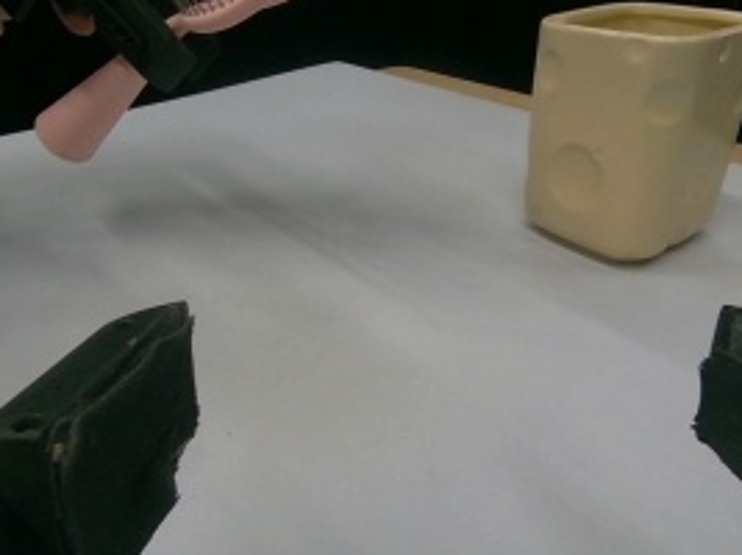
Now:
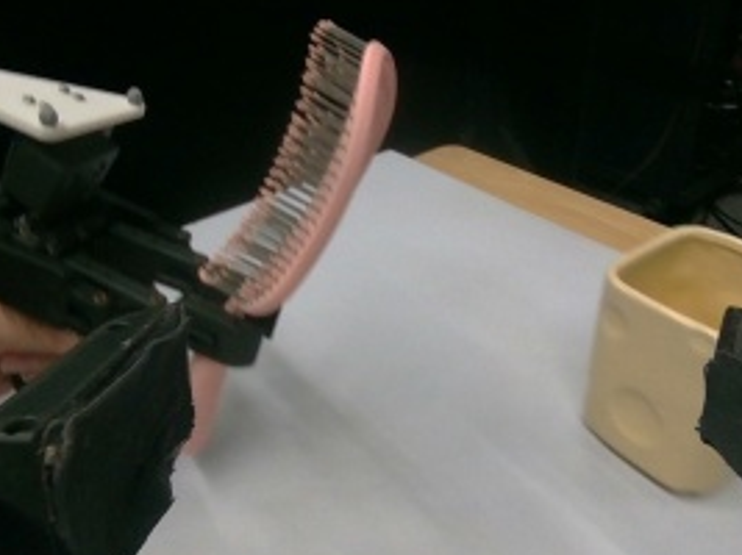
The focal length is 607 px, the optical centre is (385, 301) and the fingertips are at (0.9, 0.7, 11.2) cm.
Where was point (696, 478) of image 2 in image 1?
[640, 239]
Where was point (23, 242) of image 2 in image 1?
out of view
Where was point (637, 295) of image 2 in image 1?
[574, 28]
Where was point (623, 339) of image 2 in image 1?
[560, 88]
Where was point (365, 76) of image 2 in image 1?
out of view
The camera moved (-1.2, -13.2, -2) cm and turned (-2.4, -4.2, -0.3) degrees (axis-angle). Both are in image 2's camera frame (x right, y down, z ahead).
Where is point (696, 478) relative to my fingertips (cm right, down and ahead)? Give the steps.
Same point in image 1: (640, 239)
Lens distortion: small
With the camera's turn undone = (640, 239) rotated by (2.4, 4.2, 0.3) degrees = (696, 212)
Shift in y = 212 - 478 = -266 px
Pixels from centre = 212 - 301 = -89 px
Depth = (focal length * move down - pixels from centre * move ahead) / shift = (607 * (-13.2) - (-89) * (-2)) / (-266) = (-8012.4 - 178) / (-266) = -8190.4 / (-266) = 30.8 cm
Right of the camera: about 15.9 cm
Down from the camera: about 9.1 cm
Offset = (right, down, depth) - fingertips = (15.9, 9.1, 30.8) - (0.9, 0.7, 11.2) = (15.0, 8.4, 19.6) cm
Between the fingers? no
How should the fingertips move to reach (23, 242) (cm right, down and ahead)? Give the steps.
Same point in image 1: out of view, so can't triangulate
Depth: about 24.5 cm
Right of the camera = (x - centre x) * depth / focal length = (23 - 385) * 24.5 / 607 = -14.6 cm
Down from the camera = (y - centre y) * depth / focal length = (242 - 301) * 24.5 / 607 = -2.4 cm
Offset = (right, down, depth) - fingertips = (-14.6, -2.4, 24.5) - (0.9, 0.7, 11.2) = (-15.5, -3.1, 13.3) cm
Between the fingers? no
